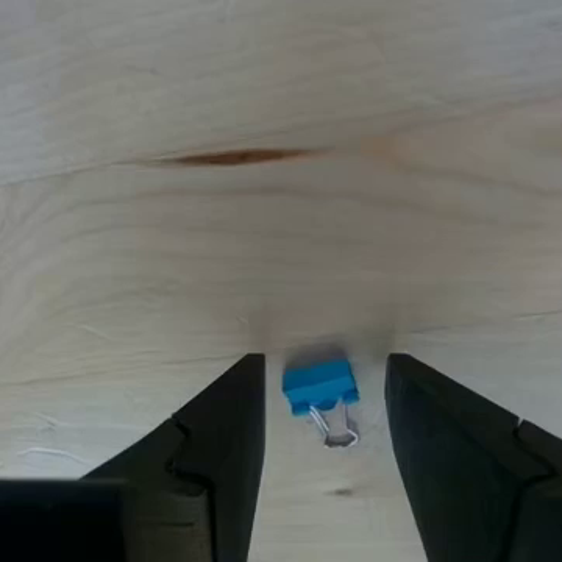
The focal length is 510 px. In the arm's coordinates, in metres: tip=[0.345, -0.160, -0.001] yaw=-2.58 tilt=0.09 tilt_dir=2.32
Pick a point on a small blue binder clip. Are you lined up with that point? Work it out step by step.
Small blue binder clip: pixel (317, 384)
Where the gripper would land: (310, 363)
Error right in the picture ≈ 0.001 m
Error up in the picture ≈ -0.003 m
Picture right, in the arm's axes = (cos(yaw), sin(yaw)) = (cos(-2.58), sin(-2.58)) = (-0.846, -0.533)
Picture up, in the arm's axes = (-sin(yaw), cos(yaw)) = (0.533, -0.846)
Move = error right · picture right + error up · picture up = 0.001 · (-0.846, -0.533) + (-0.003) · (0.533, -0.846) = (-0.002, 0.002) m
Target = tip + move = (0.345, -0.160) + (-0.002, 0.002) = (0.343, -0.158) m
Distance to move = √((-0.002)² + 0.002²) = 0.003 m
Lined up (within 0.02 m)? 0.003 < 0.02, so yes
